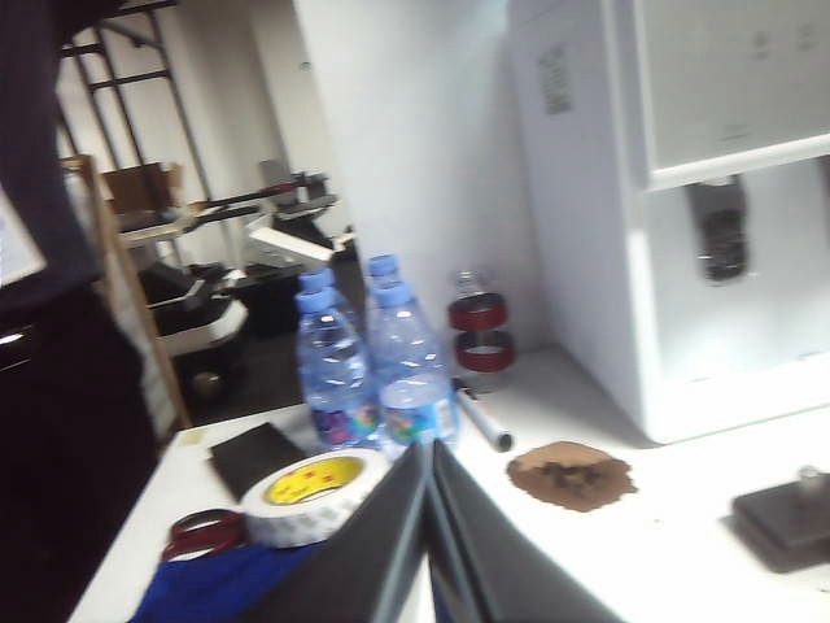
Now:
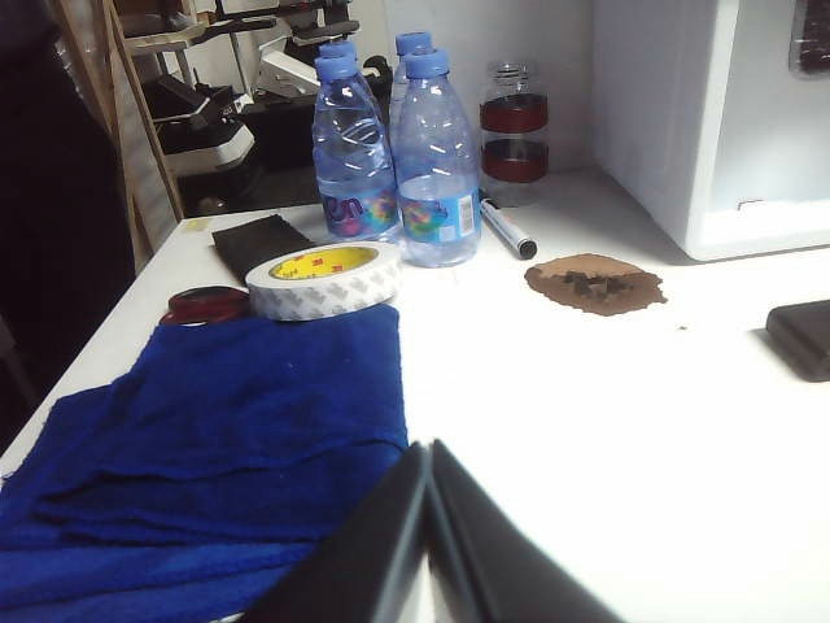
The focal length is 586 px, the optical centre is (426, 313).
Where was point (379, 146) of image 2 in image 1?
[358, 361]
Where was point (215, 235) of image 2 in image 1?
[212, 450]
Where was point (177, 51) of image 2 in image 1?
[169, 240]
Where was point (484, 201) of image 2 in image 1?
[461, 392]
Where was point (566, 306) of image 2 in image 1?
[547, 504]
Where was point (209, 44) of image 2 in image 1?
[199, 230]
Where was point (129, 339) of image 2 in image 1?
[129, 577]
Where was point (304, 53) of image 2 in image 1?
[289, 227]
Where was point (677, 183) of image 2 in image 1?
[629, 374]
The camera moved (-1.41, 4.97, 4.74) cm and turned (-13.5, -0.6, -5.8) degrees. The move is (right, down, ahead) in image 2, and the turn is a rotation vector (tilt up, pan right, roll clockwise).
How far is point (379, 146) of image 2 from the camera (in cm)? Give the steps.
Match in image 1: (358, 361)
Lens distortion: small
Corrected for the turn = (358, 361) rotated by (13.5, 0.6, 5.8) degrees = (366, 215)
Disparity in y = 215 - 146 = 69 px
Pixels from centre = 215 - 313 = -98 px
Depth = (focal length * move down - pixels from centre * move ahead) / disparity = (586 * 4.97 - (-98) * 4.74) / 69 = (2912.42 - (-464.52)) / 69 = 3376.94 / 69 = 48.9 cm
